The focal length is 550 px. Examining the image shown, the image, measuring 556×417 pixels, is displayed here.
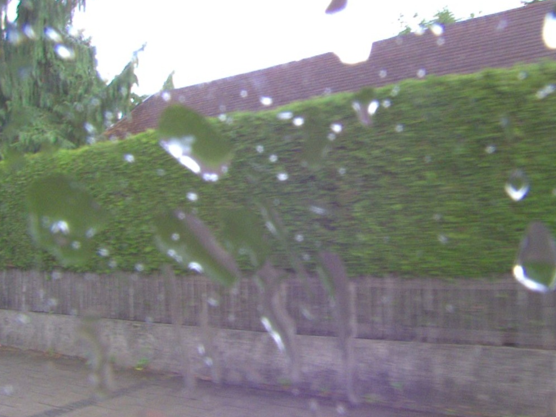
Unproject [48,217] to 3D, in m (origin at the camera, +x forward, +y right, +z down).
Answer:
(7.32, -2.97, 0.13)

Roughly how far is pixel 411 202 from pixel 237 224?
70.4 inches

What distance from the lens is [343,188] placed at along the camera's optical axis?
15.8 ft

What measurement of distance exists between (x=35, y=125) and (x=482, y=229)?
903 cm

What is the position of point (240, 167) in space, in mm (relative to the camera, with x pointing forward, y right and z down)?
(5476, -365, -380)

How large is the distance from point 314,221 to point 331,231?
18 cm

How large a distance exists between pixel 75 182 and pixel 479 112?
16.4ft

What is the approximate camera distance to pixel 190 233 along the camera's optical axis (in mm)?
5776

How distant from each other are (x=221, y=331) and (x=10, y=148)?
6.94 meters

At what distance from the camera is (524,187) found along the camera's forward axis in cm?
398

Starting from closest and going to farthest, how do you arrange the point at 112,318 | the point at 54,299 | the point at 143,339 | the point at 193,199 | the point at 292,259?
1. the point at 292,259
2. the point at 193,199
3. the point at 143,339
4. the point at 112,318
5. the point at 54,299

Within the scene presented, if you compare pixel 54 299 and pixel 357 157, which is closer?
pixel 357 157

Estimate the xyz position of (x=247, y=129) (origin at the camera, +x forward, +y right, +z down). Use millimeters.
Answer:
(5583, -302, -752)

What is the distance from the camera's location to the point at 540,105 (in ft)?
13.1

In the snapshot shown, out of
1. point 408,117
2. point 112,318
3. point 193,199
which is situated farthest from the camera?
point 112,318

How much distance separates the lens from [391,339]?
4546mm

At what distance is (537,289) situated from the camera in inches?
155

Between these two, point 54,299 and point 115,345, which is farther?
point 54,299

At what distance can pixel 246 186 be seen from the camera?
5414 mm

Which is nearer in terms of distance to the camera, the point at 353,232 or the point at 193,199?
the point at 353,232

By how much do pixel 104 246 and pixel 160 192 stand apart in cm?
116

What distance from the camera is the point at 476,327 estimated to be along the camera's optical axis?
4.17 m

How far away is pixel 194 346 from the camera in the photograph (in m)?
5.74
